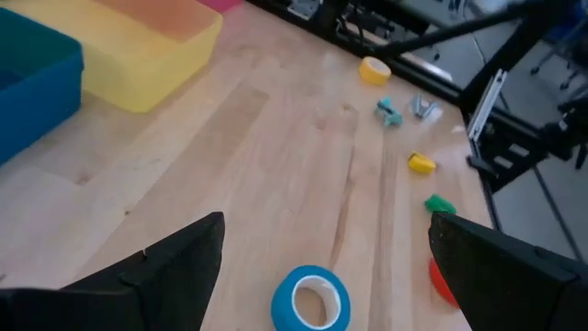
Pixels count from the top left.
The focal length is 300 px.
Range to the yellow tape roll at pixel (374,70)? It's about 570 millimetres away.
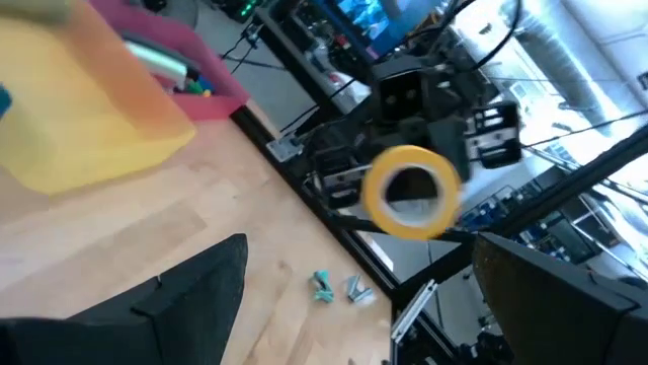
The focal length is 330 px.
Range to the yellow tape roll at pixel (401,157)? It's about 205 millimetres away.
